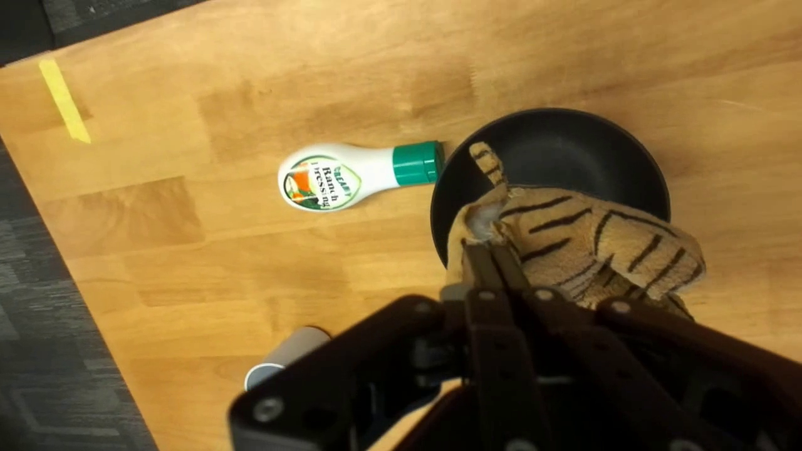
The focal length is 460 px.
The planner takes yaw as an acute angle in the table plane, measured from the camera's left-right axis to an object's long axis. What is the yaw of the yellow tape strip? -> 75°
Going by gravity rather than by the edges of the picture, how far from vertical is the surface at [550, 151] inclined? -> 78°
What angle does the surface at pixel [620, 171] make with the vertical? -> 34°
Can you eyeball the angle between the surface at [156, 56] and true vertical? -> 90°
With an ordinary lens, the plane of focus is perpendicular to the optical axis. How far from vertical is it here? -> 63°
